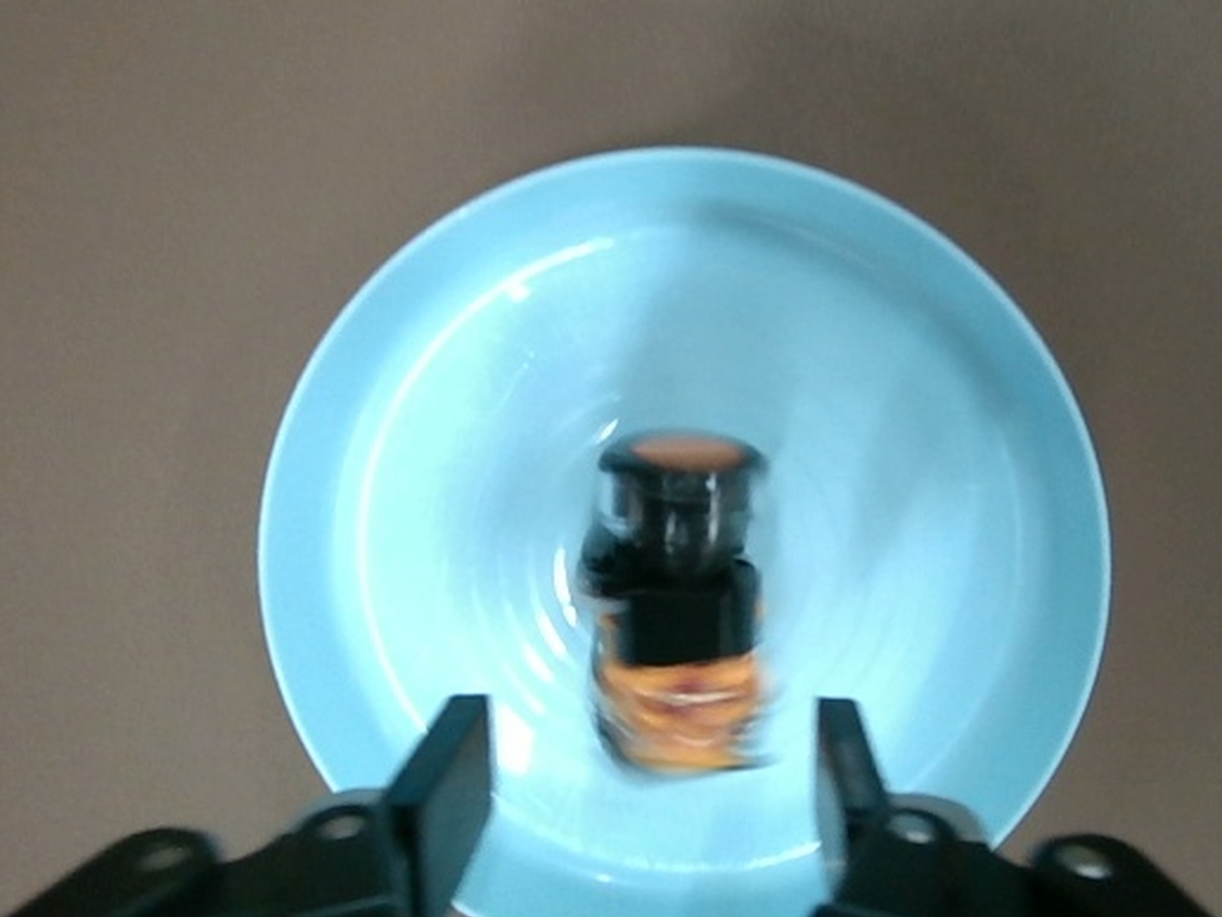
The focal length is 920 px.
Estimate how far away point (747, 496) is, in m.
0.205
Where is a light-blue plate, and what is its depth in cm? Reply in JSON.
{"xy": [938, 418], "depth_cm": 20.4}
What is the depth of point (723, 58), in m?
0.205
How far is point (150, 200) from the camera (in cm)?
21.1
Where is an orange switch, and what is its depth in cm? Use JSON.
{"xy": [678, 607], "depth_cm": 19.4}
